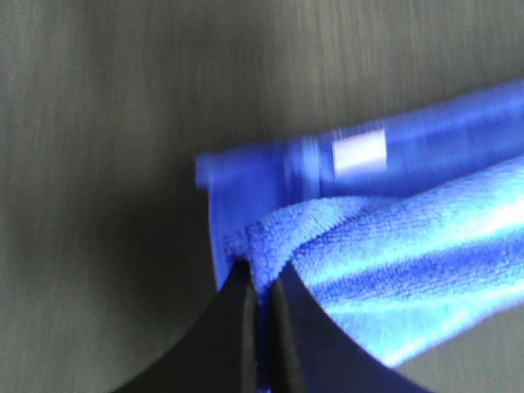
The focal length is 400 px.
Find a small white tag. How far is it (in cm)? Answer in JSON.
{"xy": [361, 153], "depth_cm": 17.2}
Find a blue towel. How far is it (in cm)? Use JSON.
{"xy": [404, 245], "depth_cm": 16.4}
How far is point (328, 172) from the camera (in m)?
0.170
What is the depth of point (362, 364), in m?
0.066
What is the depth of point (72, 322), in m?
0.162
